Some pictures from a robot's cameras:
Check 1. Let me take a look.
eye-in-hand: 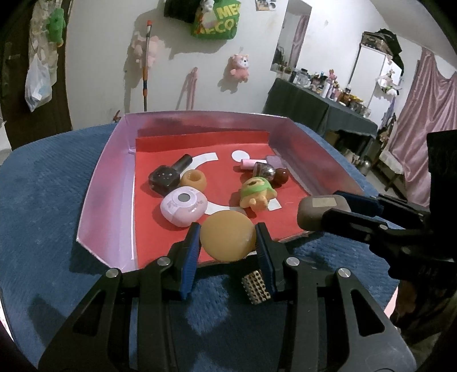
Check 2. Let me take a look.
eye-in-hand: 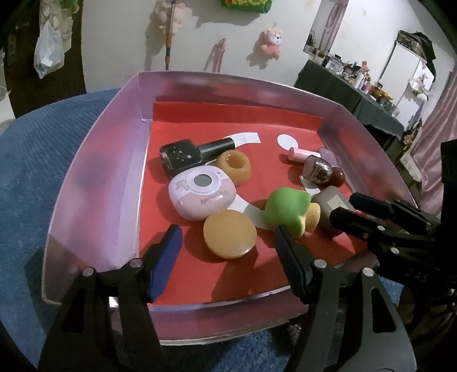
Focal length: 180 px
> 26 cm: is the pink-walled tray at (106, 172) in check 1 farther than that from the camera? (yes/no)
No
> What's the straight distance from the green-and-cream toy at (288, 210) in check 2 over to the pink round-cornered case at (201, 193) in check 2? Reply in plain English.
approx 6.6 cm
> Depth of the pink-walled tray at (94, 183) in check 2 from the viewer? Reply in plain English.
Somewhere near 8.9 cm.
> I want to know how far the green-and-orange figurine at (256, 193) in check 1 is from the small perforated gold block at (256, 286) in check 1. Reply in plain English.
Just about 10.6 cm.
